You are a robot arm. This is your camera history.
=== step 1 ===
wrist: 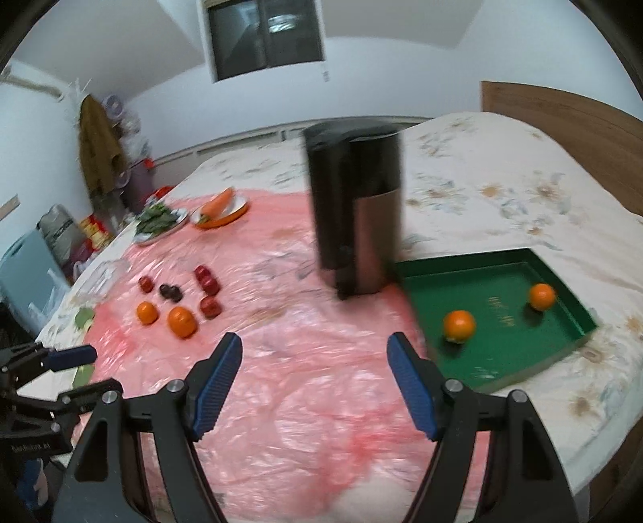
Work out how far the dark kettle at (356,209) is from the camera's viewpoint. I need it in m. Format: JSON {"estimate_m": 0.285}
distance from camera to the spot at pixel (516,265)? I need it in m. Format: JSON {"estimate_m": 0.350}
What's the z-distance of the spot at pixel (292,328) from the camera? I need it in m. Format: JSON {"estimate_m": 0.309}
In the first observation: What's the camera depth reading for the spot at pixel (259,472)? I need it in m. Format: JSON {"estimate_m": 0.162}
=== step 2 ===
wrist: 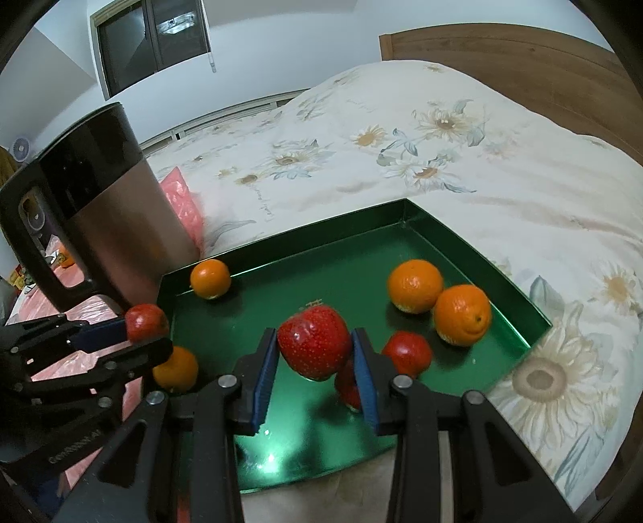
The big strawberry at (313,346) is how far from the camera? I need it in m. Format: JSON {"estimate_m": 0.100}
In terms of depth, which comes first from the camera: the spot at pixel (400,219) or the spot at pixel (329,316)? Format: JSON {"estimate": "spot at pixel (329,316)"}
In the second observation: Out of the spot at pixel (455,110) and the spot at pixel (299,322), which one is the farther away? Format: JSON {"estimate": "spot at pixel (455,110)"}
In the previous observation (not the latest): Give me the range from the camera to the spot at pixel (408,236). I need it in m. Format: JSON {"estimate_m": 0.450}
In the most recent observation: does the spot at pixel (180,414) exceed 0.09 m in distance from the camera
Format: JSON {"estimate": false}
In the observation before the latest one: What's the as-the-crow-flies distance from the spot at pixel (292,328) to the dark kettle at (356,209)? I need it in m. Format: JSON {"estimate_m": 0.168}
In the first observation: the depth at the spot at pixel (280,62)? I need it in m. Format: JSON {"estimate_m": 1.448}
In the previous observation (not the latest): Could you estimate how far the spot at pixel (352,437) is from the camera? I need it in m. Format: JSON {"estimate_m": 0.181}
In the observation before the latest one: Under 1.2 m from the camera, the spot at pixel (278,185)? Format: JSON {"estimate": true}
